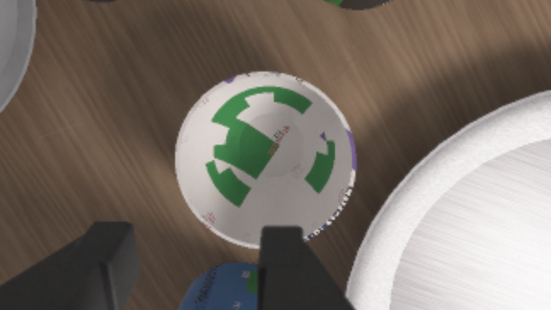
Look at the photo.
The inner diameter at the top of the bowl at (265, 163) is 8.3 centimetres.
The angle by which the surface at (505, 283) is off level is 0 degrees.
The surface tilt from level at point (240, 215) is 67 degrees.
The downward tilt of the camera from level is 78 degrees.
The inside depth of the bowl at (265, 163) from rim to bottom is 4.5 centimetres.
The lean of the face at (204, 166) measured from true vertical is 27 degrees.
